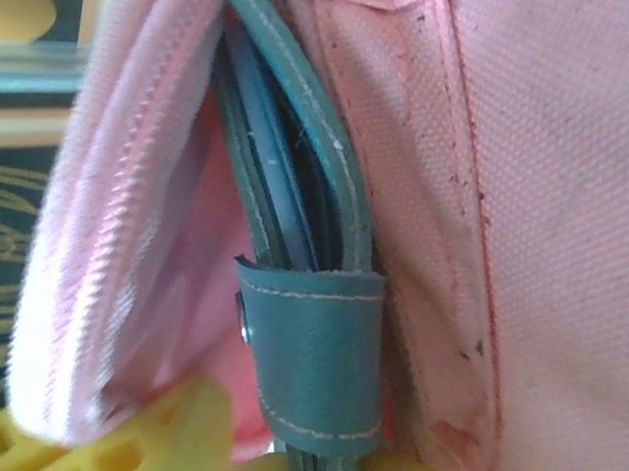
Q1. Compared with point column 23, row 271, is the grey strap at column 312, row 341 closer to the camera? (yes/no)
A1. yes

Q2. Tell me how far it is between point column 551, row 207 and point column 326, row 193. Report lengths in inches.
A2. around 1.2 in

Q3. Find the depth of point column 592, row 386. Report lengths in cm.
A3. around 7.4 cm

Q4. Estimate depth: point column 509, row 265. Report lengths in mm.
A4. around 81 mm

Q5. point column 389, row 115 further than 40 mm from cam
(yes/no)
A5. yes

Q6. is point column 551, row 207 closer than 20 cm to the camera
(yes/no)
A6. yes

